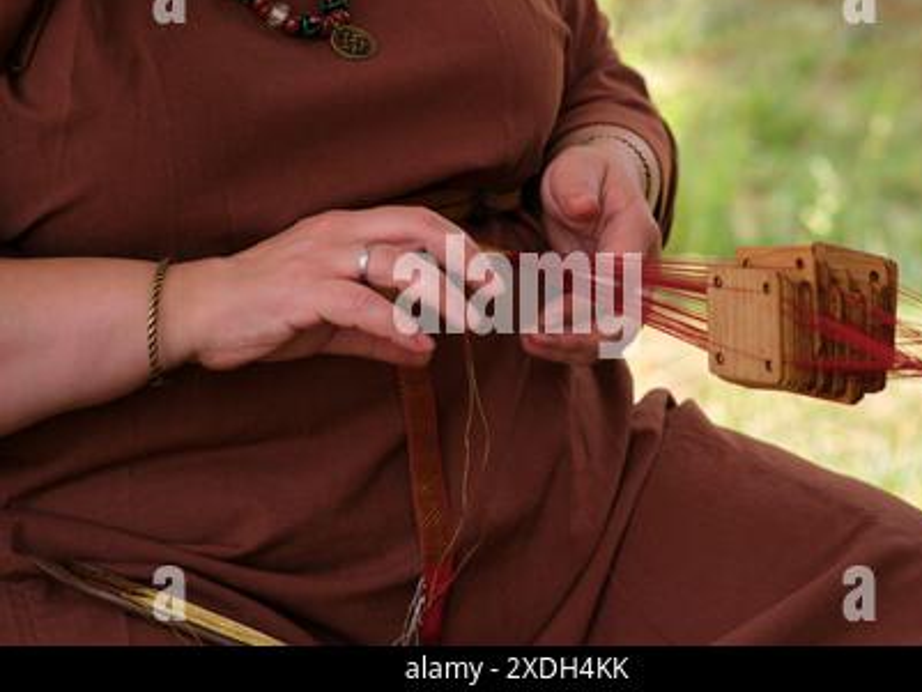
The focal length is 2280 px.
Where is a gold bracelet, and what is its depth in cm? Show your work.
Location: (155, 325)
Edge pixels: (152, 385), (159, 263)
Apparent span = sqrt((159 - 152)^2 + (385 - 263)^2) = 122 px
Physical span ≈ 6.0 cm
Depth = focal length * physical span / apparent span = 2280 * 6.0 / 122 = 112.1 cm
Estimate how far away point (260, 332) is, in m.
1.103
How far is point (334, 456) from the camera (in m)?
1.189
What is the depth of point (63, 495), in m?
1.156
